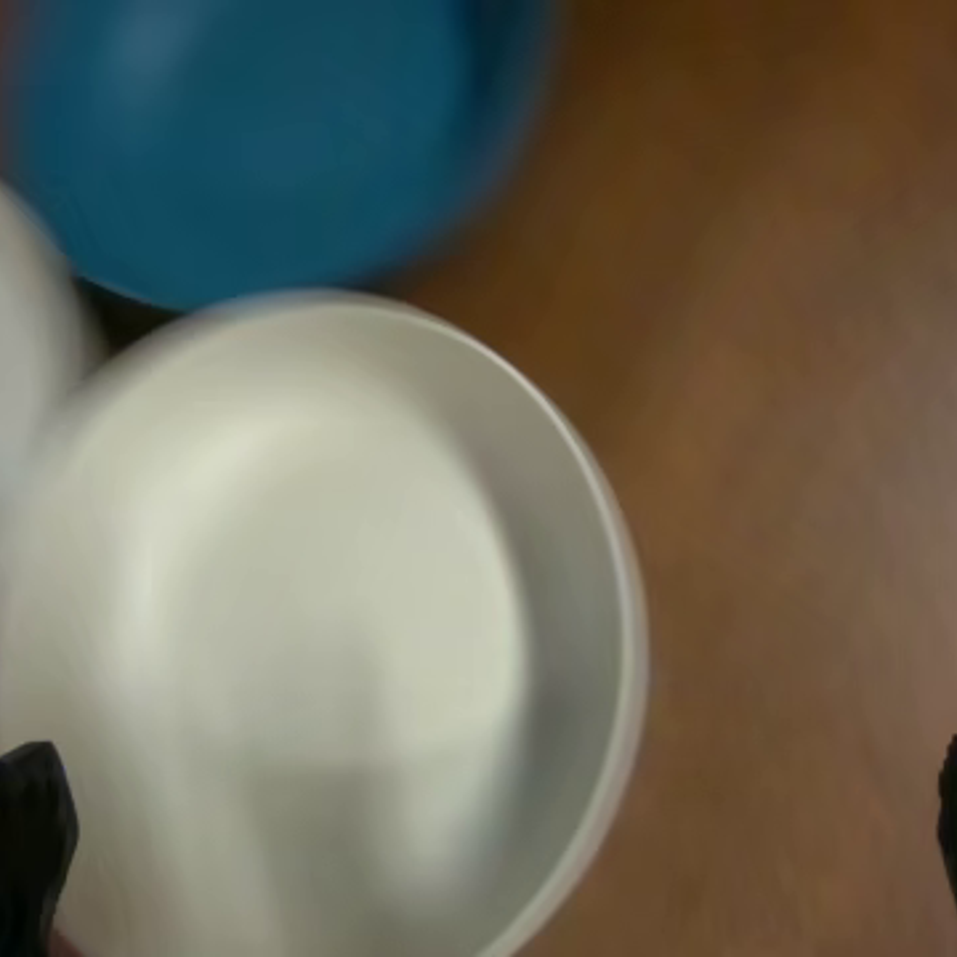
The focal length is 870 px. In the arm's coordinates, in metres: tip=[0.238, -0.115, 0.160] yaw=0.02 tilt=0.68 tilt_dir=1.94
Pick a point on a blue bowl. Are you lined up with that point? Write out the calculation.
Blue bowl: pixel (259, 142)
Where the gripper would land, going straight down: (638, 707)
Offset right in the image ≈ -0.135 m
Offset up in the image ≈ 0.206 m
Image right, in the arm's axes = (cos(yaw), sin(yaw)) = (cos(0.02), sin(0.02)) = (1.000, 0.020)
Image up, in the arm's axes = (-sin(yaw), cos(yaw)) = (-0.020, 1.000)
Move = offset right × image right + offset up × image up = -0.135 × (1.000, 0.020) + 0.206 × (-0.020, 1.000) = (-0.139, 0.203) m
Goal = tip + move = (0.238, -0.115) + (-0.139, 0.203) = (0.099, 0.088) m
Distance to move = √((-0.139)² + 0.203²) = 0.246 m
Lined up (within 0.02 m)? 0.246 ≥ 0.02, so no
